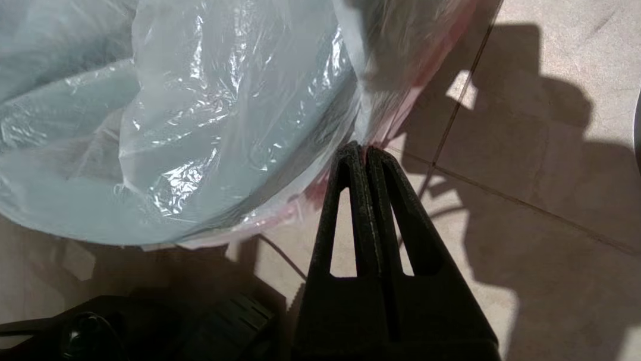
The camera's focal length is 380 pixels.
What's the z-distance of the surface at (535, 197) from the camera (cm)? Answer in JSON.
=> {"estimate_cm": 32.1}
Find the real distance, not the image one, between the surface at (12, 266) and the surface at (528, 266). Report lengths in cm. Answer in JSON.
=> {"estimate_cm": 87.6}
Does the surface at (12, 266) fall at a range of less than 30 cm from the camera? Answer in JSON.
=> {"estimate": false}
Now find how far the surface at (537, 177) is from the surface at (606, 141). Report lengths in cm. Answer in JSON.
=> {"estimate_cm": 5.6}
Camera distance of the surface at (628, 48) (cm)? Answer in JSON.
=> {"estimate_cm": 26.9}
